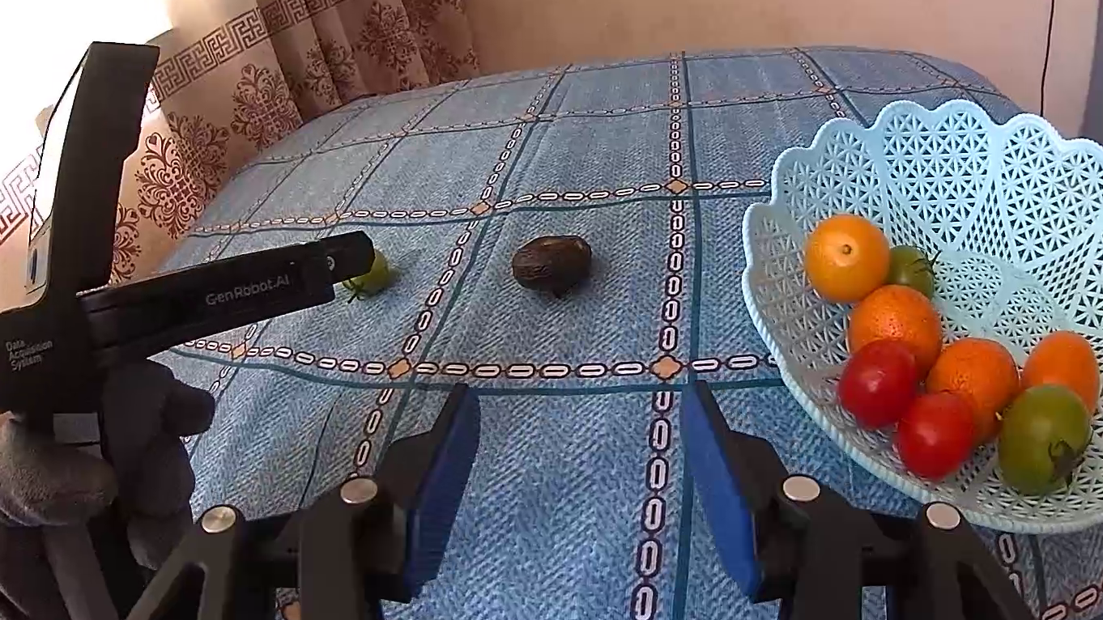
<question>Before I do anything, I need to know how wide the dark fruit located at [551, 263] is. [mm] Tell me briefly.</question>
<answer>Maybe 37 mm.</answer>
<question>If you measured straight from the dark fruit located at [551, 263] to the light blue lattice basket located at [964, 171] with a ruler, what would you get, in mm? Tell me briefly.</question>
<answer>Straight line: 225 mm.</answer>
